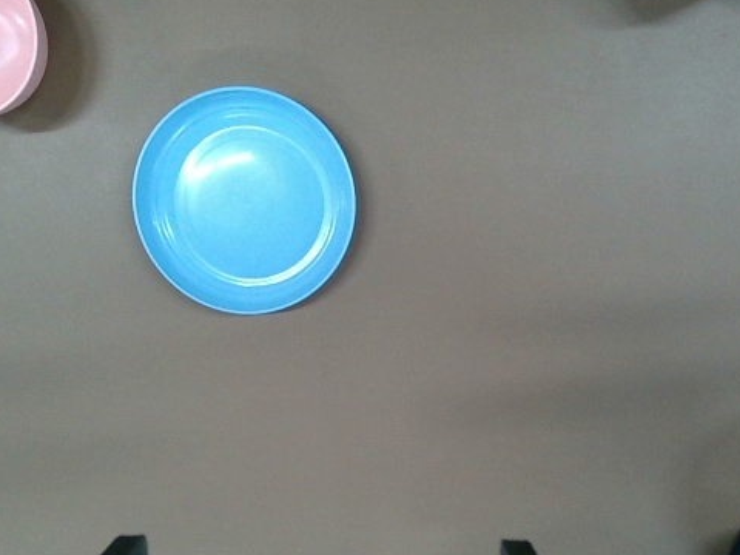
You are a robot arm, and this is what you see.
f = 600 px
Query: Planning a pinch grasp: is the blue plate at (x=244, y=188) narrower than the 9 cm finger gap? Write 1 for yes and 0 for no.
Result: 0
